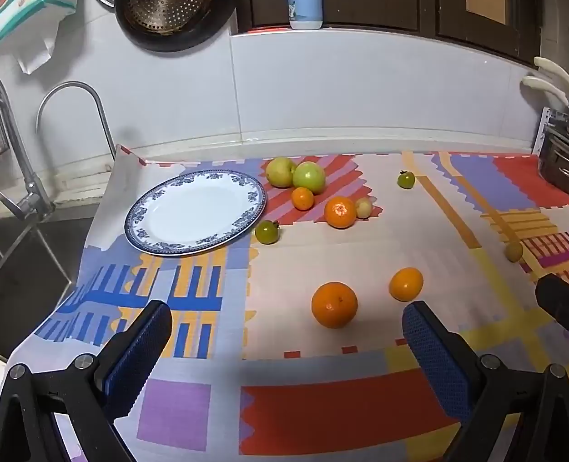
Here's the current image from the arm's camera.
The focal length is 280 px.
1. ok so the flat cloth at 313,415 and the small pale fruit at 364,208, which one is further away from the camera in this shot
small pale fruit
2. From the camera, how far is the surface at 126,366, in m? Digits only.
0.067
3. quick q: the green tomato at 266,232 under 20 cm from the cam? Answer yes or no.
no
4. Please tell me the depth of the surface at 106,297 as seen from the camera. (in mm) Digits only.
277
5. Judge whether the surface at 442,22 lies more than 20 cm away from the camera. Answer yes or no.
yes
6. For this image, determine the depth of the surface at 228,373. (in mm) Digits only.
214
